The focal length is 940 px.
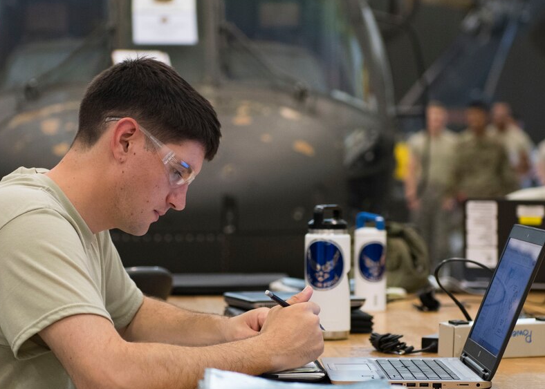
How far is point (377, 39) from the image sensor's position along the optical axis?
5.29 metres

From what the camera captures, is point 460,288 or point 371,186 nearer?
point 460,288

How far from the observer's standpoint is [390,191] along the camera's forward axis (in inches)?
196

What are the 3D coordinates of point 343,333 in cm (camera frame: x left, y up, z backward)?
(-18, -36, -241)

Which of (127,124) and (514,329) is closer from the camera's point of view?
(127,124)

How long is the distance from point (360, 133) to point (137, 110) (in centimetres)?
303

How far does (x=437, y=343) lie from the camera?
2223 millimetres

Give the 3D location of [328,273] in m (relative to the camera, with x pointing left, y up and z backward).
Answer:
(-0.14, -0.20, -2.34)

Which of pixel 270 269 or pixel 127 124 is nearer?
pixel 127 124

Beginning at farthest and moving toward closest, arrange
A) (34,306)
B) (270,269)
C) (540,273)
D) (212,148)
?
(270,269)
(540,273)
(212,148)
(34,306)

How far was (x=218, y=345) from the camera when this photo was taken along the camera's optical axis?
181 cm

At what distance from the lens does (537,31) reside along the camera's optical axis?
8740mm

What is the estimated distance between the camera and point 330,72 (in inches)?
199

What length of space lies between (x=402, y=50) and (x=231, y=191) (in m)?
11.4

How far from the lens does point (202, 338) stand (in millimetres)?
2290

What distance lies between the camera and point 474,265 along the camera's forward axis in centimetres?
326

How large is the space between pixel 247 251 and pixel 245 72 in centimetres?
100

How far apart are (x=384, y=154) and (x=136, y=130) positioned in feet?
10.5

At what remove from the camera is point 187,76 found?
4.77m

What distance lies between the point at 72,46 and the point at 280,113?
1.16 metres

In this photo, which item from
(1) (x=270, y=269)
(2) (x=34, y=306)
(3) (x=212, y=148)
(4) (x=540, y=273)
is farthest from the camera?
(1) (x=270, y=269)

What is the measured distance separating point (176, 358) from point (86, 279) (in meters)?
0.22

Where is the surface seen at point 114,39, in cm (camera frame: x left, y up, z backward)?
(82, 81, -484)
